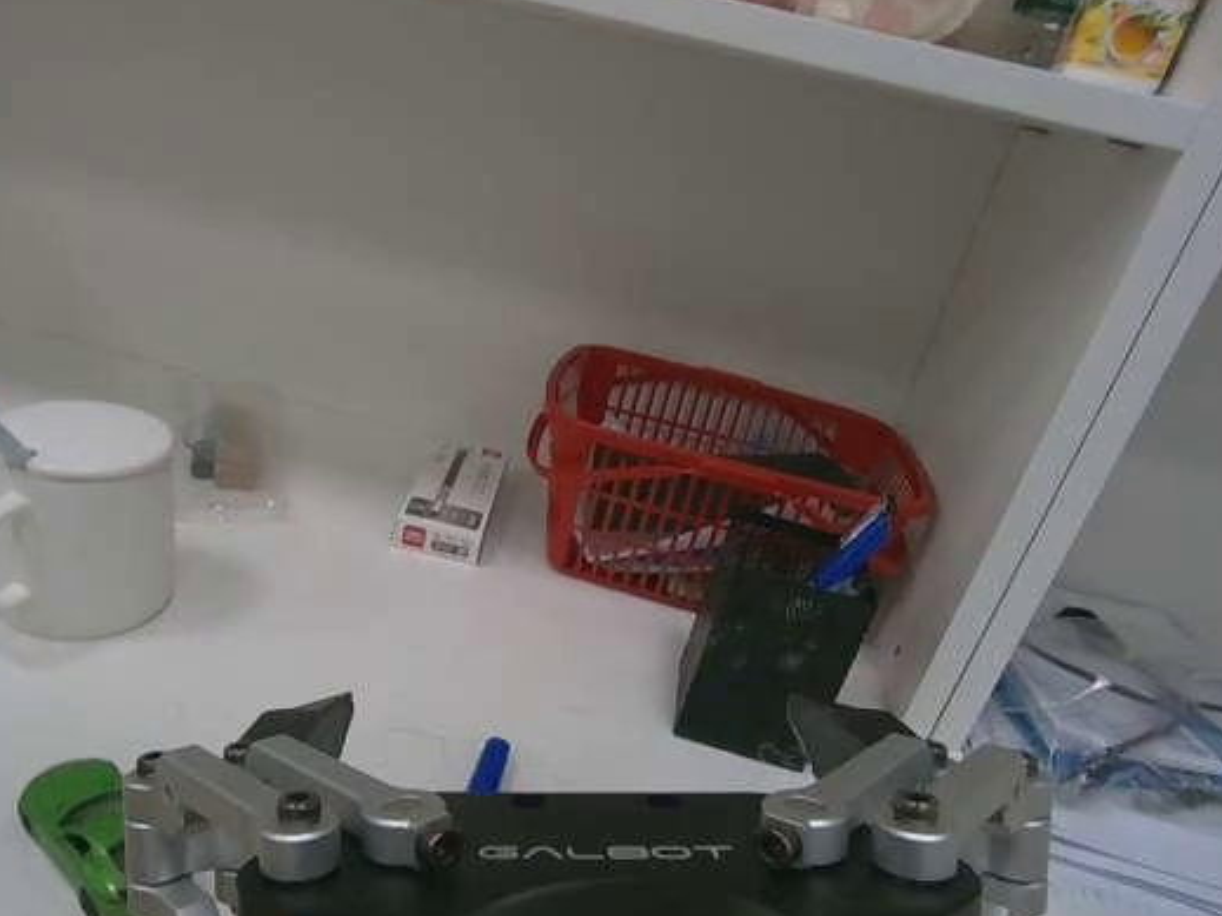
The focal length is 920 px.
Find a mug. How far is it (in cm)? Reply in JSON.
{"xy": [85, 507], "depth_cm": 43.3}
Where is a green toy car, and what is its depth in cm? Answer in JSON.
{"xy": [71, 813], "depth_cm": 35.0}
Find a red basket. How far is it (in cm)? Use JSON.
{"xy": [662, 446], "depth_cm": 54.1}
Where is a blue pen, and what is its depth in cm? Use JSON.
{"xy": [495, 752], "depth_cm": 43.7}
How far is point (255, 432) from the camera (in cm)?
68.8
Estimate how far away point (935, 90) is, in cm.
39.4
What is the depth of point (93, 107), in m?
0.710
